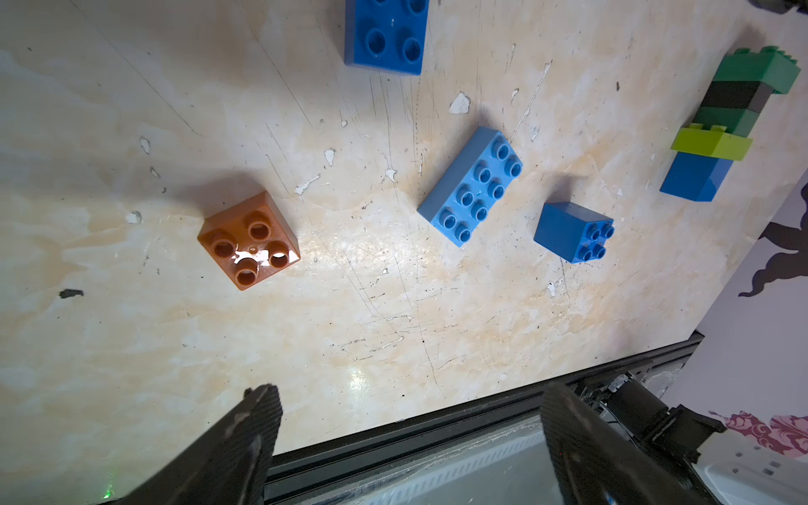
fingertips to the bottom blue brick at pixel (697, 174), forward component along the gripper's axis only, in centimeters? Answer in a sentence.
In the pointing direction, the distance still to close between the jaws and the bottom blue brick at pixel (697, 174) is 20.1 cm.
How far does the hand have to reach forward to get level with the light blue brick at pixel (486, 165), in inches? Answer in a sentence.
The forward offset of the light blue brick at pixel (486, 165) from the gripper's fingertips along the tool axis is 4.1 in.
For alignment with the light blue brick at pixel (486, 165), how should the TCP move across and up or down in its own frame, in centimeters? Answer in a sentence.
To line the gripper up with the light blue brick at pixel (486, 165) in its own frame, it should move 4.7 cm right and 5.1 cm up.
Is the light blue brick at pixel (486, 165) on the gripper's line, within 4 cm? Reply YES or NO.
NO
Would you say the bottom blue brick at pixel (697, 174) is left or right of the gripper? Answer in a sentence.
Aligning the TCP with the bottom blue brick at pixel (697, 174) requires a shift to the right.
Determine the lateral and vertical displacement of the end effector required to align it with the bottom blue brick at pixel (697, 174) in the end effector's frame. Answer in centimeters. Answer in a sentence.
Aligning the claw with the bottom blue brick at pixel (697, 174) in the tool frame takes 27.3 cm right and 2.2 cm up.
